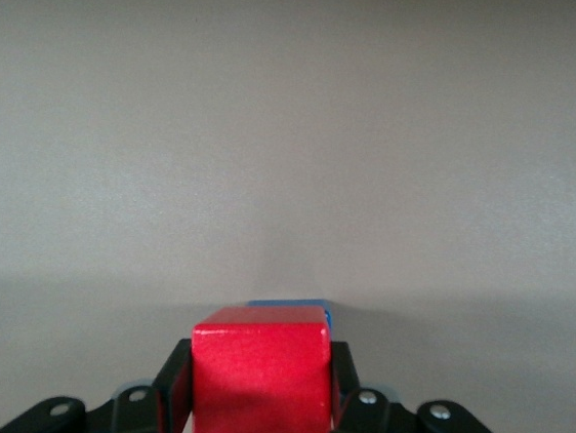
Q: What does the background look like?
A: A plain, smooth grey surface
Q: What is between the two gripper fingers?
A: A red block
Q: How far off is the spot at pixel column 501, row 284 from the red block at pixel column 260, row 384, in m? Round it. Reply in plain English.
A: The vector from the red block at pixel column 260, row 384 to the spot at pixel column 501, row 284 has a length of 0.17 meters.
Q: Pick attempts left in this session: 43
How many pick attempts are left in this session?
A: There are 43 pick attempts left.
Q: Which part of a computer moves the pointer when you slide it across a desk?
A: The mouse
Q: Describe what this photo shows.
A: A red block sits between two black gripper fingers at the bottom of the view. A bit of something blue shows just behind it. The rest of the photo is a plain grey surface with soft shadows.
